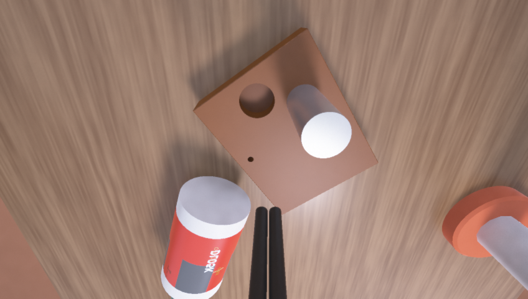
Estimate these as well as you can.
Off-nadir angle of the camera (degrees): 28°
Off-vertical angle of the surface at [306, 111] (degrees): 0°
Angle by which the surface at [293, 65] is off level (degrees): 0°
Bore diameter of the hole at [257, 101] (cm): 3 centimetres
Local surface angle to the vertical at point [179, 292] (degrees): 74°
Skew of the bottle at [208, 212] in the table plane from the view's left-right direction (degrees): 71°
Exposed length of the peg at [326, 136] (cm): 6 centimetres
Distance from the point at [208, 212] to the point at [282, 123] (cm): 9 centimetres
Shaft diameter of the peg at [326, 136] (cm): 3 centimetres
